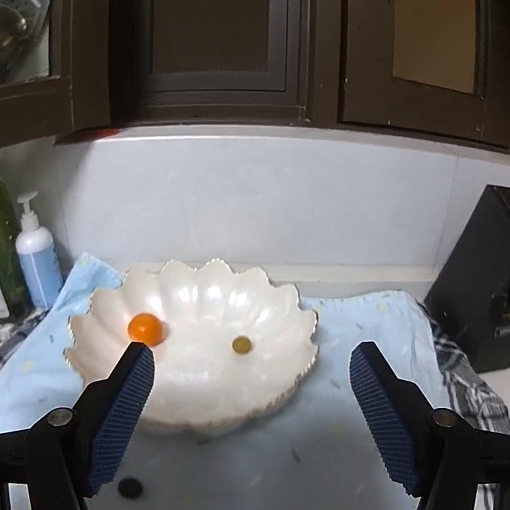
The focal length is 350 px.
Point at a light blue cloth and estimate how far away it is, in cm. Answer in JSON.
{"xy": [304, 496], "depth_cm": 25.3}
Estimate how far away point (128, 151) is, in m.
0.44
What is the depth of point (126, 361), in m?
0.10
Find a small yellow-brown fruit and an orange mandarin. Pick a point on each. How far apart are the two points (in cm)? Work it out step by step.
Small yellow-brown fruit: pixel (241, 345), depth ≈ 41.5 cm
Orange mandarin: pixel (145, 328), depth ≈ 41.3 cm
Gap across the image ≈ 12.0 cm
Depth gap = 41.5 - 41.3 = 0.2 cm
Straight-line distance = √(gap across the image² + depth gap²) = √(12.0² + 0.2²) = 12.0 cm
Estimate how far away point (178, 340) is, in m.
0.44
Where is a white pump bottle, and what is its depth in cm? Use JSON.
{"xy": [38, 257], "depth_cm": 43.7}
